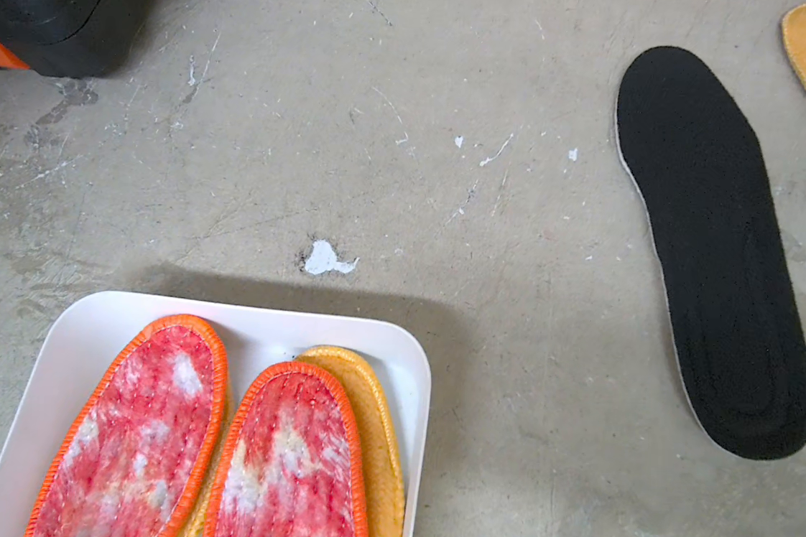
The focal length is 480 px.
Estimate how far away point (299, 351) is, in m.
0.260
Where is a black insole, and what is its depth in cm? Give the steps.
Position in the image: (687, 139)
Edge pixels: (662, 46), (774, 458)
Apparent span = √((774 - 662)² + (458 - 46)²) = 427 px
Real span ≈ 24.0 cm
Distance = focal length × real span / apparent span = 480 × 24.0 / 427 = 27.0 cm
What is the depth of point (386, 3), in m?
0.352
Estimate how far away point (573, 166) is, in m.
0.297
